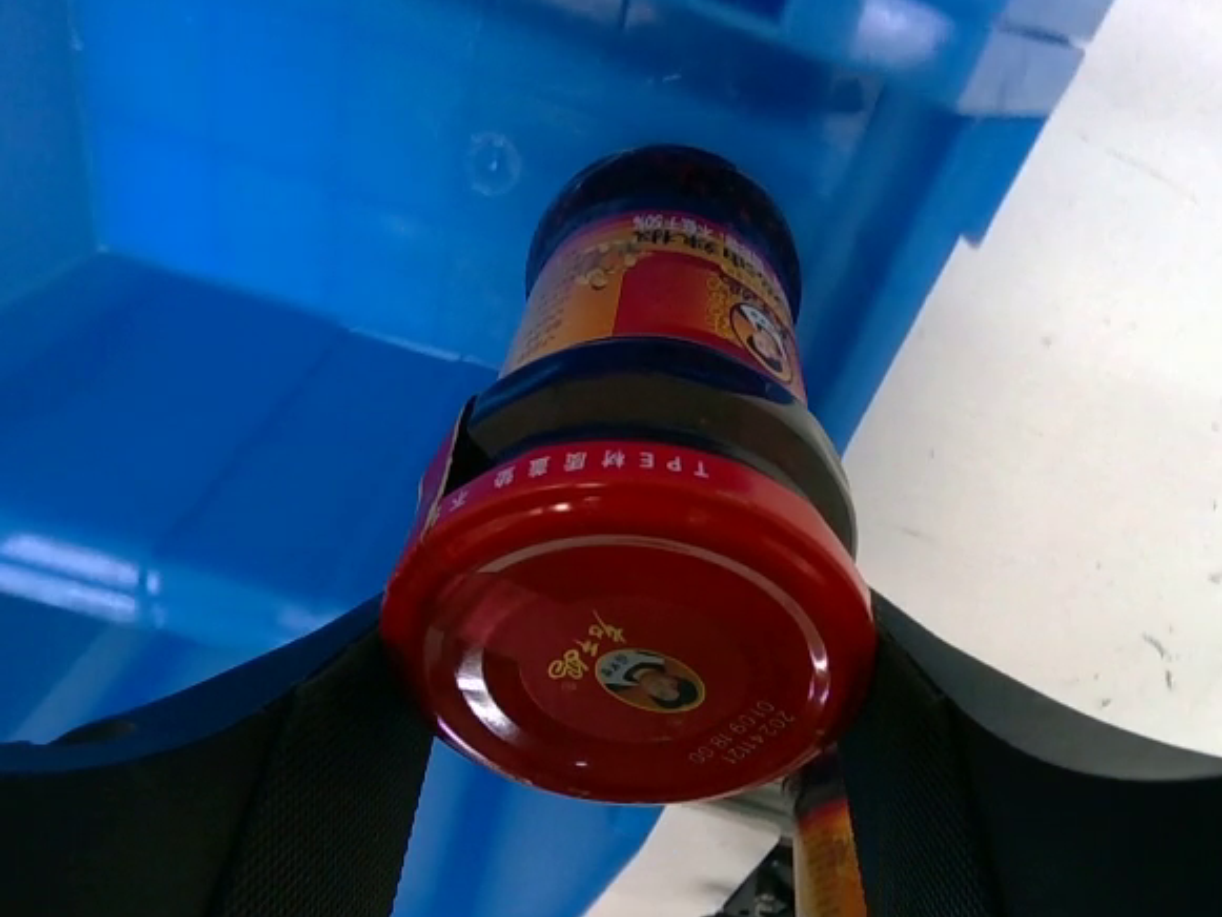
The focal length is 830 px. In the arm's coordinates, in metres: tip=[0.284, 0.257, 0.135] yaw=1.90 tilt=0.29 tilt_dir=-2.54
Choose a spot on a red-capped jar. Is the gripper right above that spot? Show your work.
Red-capped jar: at (627, 617)
Spot straight below the gripper: (638, 583)
Error right in the image: about 0.003 m
Error up in the image: about 0.028 m (measured in the arm's xy plane; from this camera angle, the point appears below the landing spot)
Image right, in the arm's axes = (cos(yaw), sin(yaw)) = (cos(1.90), sin(1.90)) = (-0.323, 0.946)
Image up, in the arm's axes = (-sin(yaw), cos(yaw)) = (-0.946, -0.323)
Move = error right * image right + error up * image up = 0.003 * (-0.323, 0.946) + 0.028 * (-0.946, -0.323) = (-0.027, -0.006) m
Goal = tip + move = (0.284, 0.257) + (-0.027, -0.006) = (0.257, 0.251) m
Length of the move = sqrt((-0.027)^2 + (-0.006)^2) = 0.028 m
Lined up (within 0.02 m)? 0.028 >= 0.02, so no
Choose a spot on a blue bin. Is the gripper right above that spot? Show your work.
Blue bin: at (278, 186)
Spot straight below the gripper: (638, 583)
Error right in the image: about -0.115 m
Error up in the image: about 0.038 m
Image right, in the arm's axes = (cos(yaw), sin(yaw)) = (cos(1.90), sin(1.90)) = (-0.323, 0.946)
Image up, in the arm's axes = (-sin(yaw), cos(yaw)) = (-0.946, -0.323)
Move = error right * image right + error up * image up = -0.115 * (-0.323, 0.946) + 0.038 * (-0.946, -0.323) = (0.001, -0.121) m
Goal = tip + move = (0.284, 0.257) + (0.001, -0.121) = (0.285, 0.136) m
Length of the move = sqrt(0.001^2 + (-0.121)^2) = 0.121 m
Lined up (within 0.02 m)? 0.121 >= 0.02, so no
